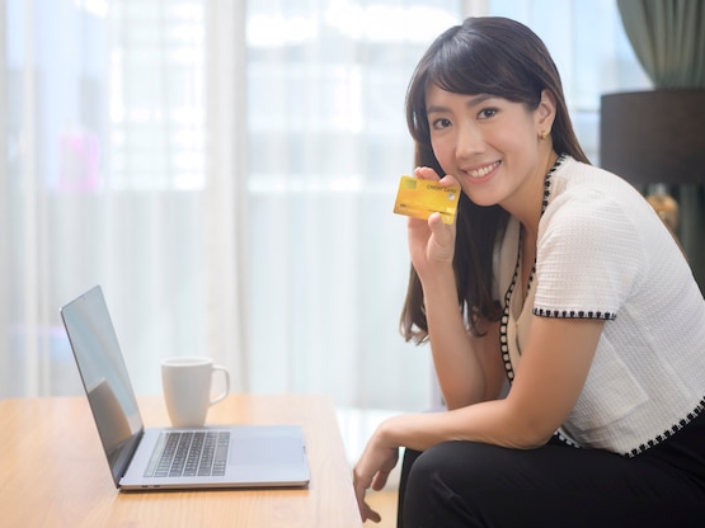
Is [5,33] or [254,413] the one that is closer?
[254,413]

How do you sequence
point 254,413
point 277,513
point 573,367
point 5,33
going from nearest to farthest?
1. point 277,513
2. point 573,367
3. point 254,413
4. point 5,33

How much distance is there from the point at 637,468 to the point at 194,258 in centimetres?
188

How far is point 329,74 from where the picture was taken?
2.91 meters

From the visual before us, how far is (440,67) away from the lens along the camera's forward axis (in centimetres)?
151

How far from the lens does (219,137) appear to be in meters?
2.91

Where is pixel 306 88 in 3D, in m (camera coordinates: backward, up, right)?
(-2.90, 0.55, -0.14)

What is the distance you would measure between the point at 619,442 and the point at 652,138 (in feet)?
4.61

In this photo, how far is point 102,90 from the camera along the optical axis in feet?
9.46

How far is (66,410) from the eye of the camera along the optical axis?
1.60m

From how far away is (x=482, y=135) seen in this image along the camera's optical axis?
1.52m

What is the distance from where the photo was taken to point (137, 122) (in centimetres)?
291

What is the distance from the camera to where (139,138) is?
2.91 m

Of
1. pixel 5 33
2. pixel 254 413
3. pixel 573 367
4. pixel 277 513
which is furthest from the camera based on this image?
pixel 5 33

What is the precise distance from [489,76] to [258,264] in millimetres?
1609

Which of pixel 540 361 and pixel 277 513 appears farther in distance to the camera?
pixel 540 361

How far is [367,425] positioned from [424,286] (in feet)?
4.60

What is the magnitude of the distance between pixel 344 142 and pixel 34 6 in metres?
1.03

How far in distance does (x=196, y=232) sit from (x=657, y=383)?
72.7 inches

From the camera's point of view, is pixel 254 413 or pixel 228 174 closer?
pixel 254 413

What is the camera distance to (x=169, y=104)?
291 cm

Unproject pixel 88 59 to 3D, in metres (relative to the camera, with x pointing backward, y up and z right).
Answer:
(-2.87, 0.64, -0.82)

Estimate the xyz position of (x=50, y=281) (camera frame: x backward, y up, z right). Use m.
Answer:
(-2.91, -0.05, -0.95)
